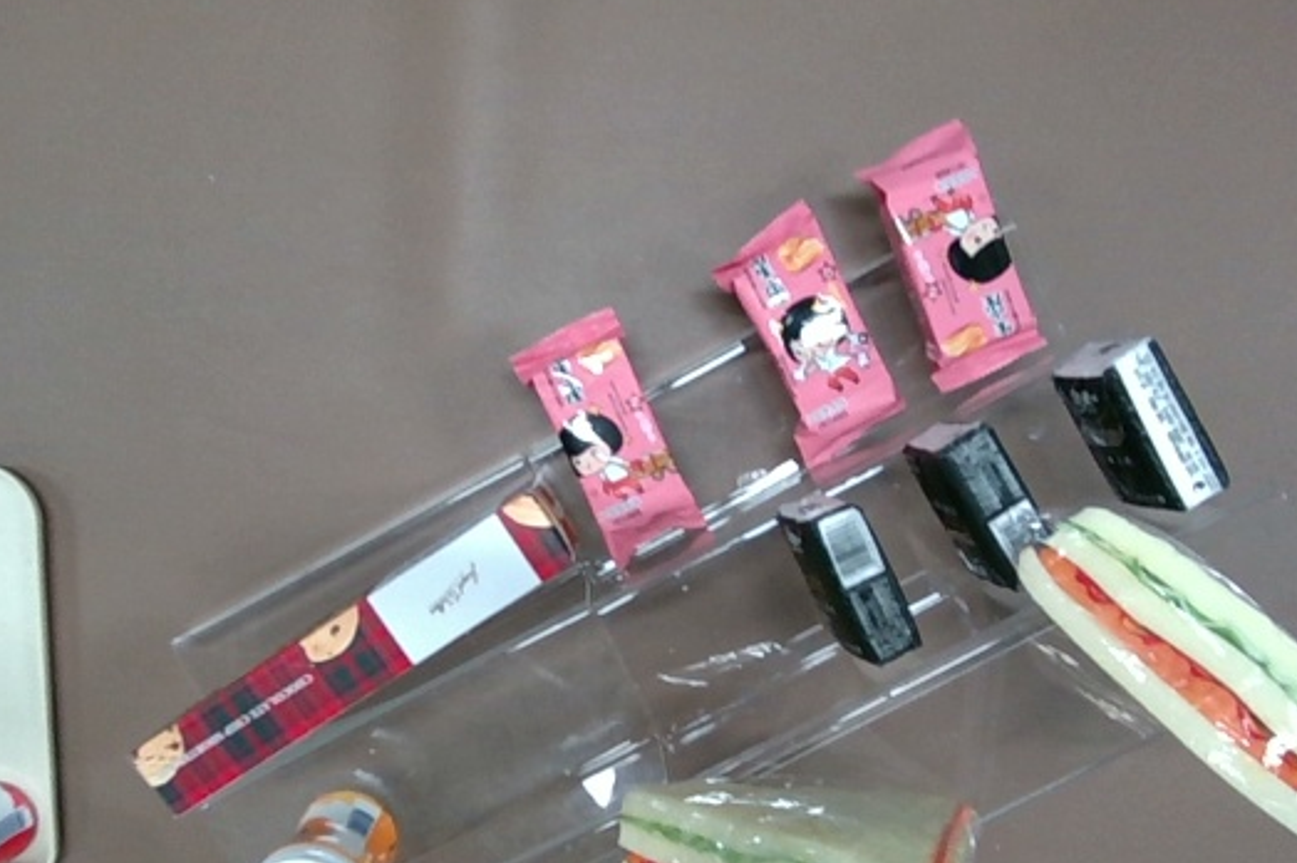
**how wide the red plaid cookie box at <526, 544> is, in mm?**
40

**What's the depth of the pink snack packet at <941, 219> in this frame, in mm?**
464

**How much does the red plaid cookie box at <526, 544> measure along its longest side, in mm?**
239

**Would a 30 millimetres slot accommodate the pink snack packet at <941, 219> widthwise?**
Nope

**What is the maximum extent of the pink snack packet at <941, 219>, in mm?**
120

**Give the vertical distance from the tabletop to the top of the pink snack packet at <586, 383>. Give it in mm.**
66

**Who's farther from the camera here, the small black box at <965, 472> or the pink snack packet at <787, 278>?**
pink snack packet

